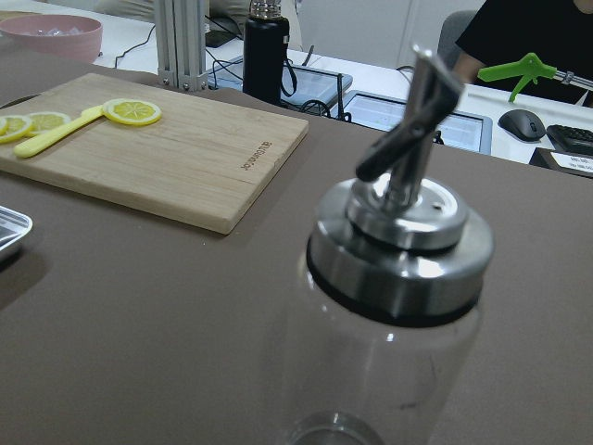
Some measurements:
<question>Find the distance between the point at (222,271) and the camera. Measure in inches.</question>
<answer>13.2 inches</answer>
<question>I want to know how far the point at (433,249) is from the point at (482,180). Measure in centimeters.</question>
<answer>43.2 centimeters</answer>
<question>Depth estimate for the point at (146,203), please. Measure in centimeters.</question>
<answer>38.0 centimeters</answer>
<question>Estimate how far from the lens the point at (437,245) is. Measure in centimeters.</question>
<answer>11.0 centimeters</answer>
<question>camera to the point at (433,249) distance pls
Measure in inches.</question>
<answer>4.3 inches</answer>
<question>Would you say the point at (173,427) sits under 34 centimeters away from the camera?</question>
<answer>yes</answer>
